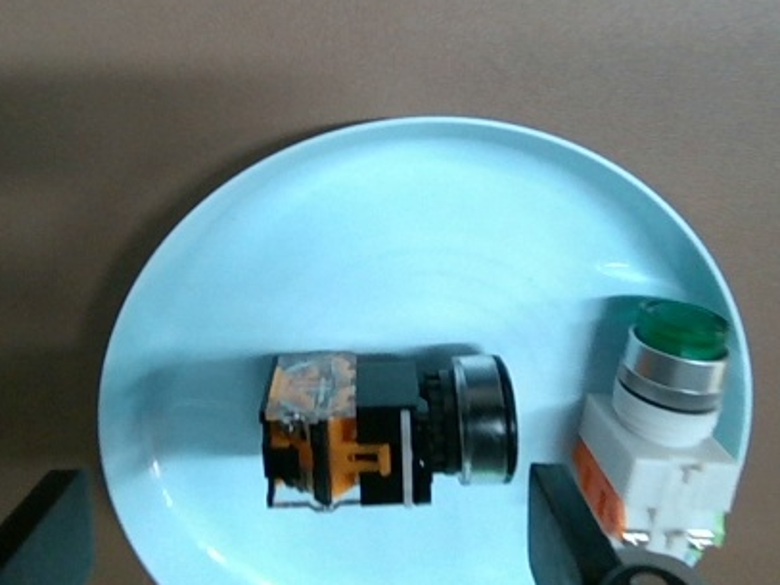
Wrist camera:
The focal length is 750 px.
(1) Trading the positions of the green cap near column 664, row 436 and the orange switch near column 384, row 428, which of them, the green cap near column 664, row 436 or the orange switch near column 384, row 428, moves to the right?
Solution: The orange switch.
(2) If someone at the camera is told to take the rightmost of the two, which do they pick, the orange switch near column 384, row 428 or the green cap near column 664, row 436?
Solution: The green cap.
